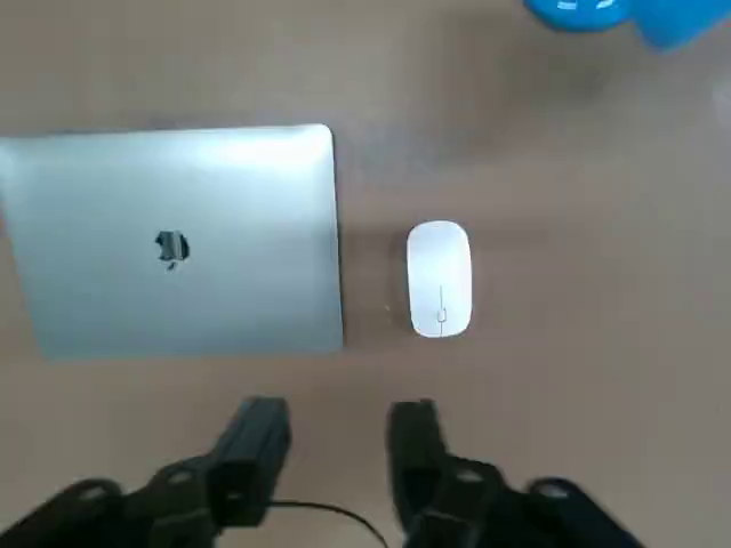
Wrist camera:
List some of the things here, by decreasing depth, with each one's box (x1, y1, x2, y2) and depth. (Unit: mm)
1. silver laptop: [0, 126, 343, 358]; 407 mm
2. white computer mouse: [407, 220, 472, 338]; 404 mm

